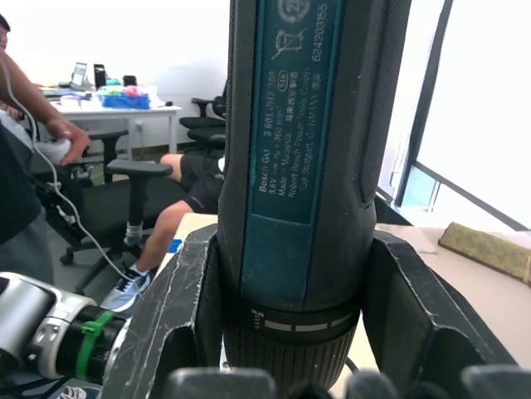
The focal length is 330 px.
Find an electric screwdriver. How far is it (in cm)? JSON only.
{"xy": [307, 135], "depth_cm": 6.0}
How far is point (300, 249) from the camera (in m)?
0.07
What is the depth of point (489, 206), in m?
0.99
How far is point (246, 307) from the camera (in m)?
0.07
